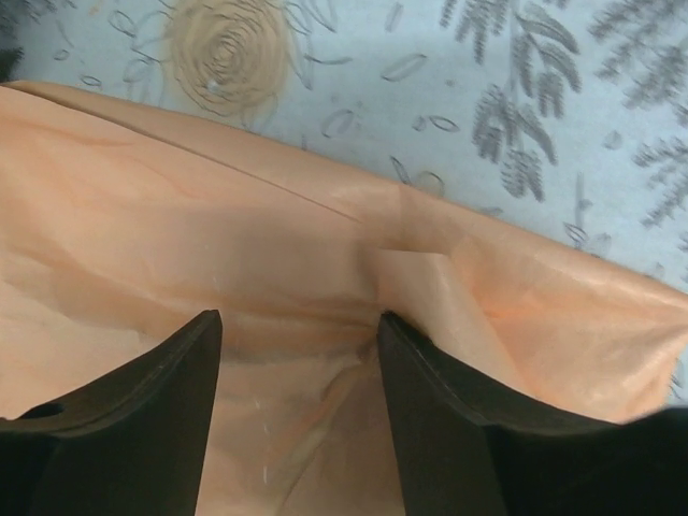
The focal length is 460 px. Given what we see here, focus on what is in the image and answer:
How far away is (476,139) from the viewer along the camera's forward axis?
134 mm

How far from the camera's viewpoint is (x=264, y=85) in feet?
0.47

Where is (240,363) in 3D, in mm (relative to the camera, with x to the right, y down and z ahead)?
(-37, 38, 162)

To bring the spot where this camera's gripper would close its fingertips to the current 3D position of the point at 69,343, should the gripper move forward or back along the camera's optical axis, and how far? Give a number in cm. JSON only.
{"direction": "forward", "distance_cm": 2.7}

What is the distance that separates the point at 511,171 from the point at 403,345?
0.06m

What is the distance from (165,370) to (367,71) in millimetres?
99

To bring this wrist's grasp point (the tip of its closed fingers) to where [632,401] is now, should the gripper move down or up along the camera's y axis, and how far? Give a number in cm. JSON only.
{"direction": "down", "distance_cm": 2.0}

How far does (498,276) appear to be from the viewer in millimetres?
136

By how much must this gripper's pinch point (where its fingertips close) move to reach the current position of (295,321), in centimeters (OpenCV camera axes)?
(-0.3, 0.1, 0.8)

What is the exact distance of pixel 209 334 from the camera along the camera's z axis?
12.4 cm

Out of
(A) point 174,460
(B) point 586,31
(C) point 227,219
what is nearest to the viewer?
(A) point 174,460

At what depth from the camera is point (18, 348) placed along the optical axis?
7.08 inches

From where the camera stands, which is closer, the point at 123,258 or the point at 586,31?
the point at 586,31

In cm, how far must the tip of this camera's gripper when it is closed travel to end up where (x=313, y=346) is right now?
1.4

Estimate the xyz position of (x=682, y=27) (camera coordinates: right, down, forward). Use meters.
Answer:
(0.080, -0.055, 0.116)

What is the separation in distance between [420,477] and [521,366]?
56 mm

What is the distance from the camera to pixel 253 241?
153mm

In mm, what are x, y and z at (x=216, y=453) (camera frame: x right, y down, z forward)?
(-47, 72, 166)

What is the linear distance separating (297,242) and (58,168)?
0.09 m

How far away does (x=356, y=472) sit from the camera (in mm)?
158

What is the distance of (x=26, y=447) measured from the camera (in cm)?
4.3

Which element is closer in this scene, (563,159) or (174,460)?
(174,460)

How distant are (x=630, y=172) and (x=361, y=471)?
4.81 inches

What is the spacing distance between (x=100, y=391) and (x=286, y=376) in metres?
0.09

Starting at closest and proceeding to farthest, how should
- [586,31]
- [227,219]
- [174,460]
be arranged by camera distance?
[174,460]
[586,31]
[227,219]

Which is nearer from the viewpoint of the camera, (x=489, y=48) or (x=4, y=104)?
(x=489, y=48)

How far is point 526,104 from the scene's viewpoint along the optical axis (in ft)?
0.42
